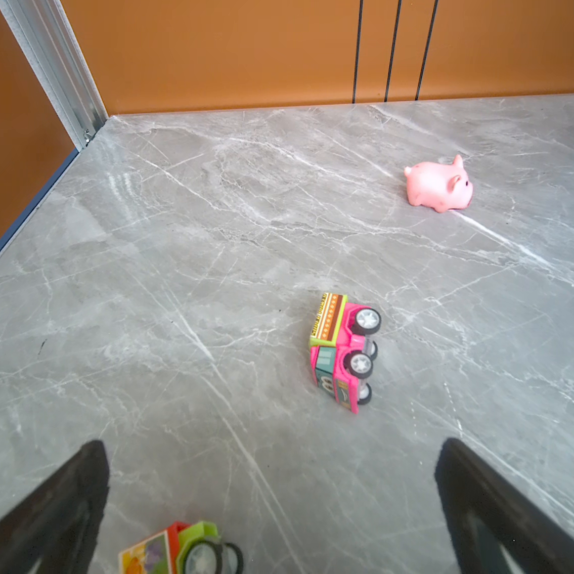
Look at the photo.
The off-center distance of the green-orange car located at (180, 550) from the gripper centerline is 3.1 centimeters left.
The approach-axis offset between the TCP and the pink car located at (345, 351) is 6.5 centimeters.
Laterally, the pink car located at (345, 351) lies away from the gripper tips by 3.5 centimeters right.
